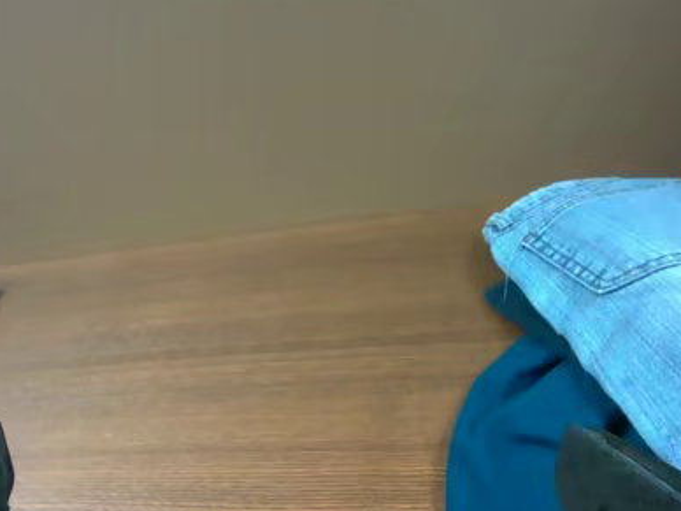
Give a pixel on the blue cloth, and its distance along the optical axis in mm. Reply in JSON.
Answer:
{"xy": [513, 457], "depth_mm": 292}

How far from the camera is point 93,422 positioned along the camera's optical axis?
1.324 feet

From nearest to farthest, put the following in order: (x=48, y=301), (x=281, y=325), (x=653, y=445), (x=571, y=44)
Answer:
1. (x=653, y=445)
2. (x=281, y=325)
3. (x=571, y=44)
4. (x=48, y=301)

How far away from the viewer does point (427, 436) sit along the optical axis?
1.124 feet

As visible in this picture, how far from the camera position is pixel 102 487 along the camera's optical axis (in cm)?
34.5

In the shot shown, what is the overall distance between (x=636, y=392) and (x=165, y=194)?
50.9 centimetres

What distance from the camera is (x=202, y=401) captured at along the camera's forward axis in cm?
40.4

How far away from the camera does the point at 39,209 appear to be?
661 mm

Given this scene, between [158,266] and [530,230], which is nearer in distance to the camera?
[530,230]

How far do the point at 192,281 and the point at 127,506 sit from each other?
10.78 inches

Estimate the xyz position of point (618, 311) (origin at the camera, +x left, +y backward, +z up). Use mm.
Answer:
(-153, -326, -31)

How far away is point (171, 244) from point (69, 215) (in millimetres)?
130

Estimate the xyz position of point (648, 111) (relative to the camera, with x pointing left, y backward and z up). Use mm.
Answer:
(-291, -557, 137)

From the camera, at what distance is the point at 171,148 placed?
609mm

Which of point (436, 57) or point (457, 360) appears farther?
point (436, 57)

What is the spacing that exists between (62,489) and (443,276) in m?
0.331

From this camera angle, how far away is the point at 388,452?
33.6cm

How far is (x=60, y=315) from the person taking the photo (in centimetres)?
55.8
